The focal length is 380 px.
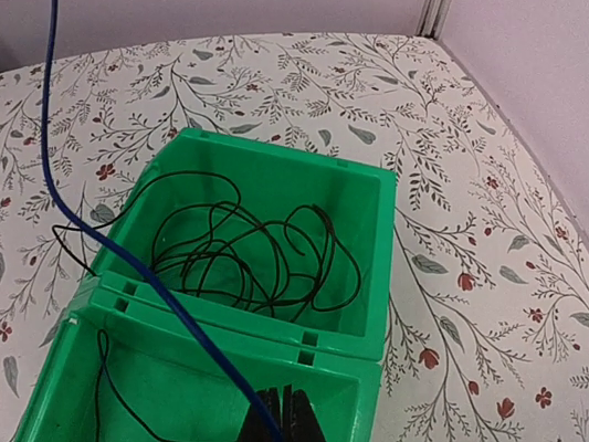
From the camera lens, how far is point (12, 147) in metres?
0.314

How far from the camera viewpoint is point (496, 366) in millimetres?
241

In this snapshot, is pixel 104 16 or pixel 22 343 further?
pixel 104 16

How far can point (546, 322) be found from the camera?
26.4cm

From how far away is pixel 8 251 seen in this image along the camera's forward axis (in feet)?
0.819

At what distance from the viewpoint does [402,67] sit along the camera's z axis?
455 millimetres

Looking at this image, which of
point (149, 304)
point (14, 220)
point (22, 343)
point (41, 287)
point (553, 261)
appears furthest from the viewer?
point (553, 261)

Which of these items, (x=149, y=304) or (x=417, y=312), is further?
(x=417, y=312)

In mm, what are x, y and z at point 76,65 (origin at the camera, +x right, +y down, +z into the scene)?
(-280, -201, 402)

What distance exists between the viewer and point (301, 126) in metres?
0.364

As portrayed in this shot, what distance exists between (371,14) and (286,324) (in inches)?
21.36

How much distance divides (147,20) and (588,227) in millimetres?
632

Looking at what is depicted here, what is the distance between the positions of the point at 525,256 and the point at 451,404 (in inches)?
6.21

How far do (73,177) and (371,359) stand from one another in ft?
0.955

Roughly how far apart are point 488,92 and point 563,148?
0.151m

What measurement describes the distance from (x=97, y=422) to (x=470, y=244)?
1.029 feet

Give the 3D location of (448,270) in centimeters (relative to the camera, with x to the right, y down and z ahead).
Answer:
(12.4, 4.0, 28.5)

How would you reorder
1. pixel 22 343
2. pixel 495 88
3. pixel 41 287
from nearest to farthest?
pixel 22 343, pixel 41 287, pixel 495 88

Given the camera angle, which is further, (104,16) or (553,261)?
(104,16)

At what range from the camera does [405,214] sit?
0.313m

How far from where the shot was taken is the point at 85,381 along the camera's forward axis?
190mm

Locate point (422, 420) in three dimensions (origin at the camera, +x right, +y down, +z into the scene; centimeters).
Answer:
(8.6, 13.2, 21.6)

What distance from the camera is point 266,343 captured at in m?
0.162
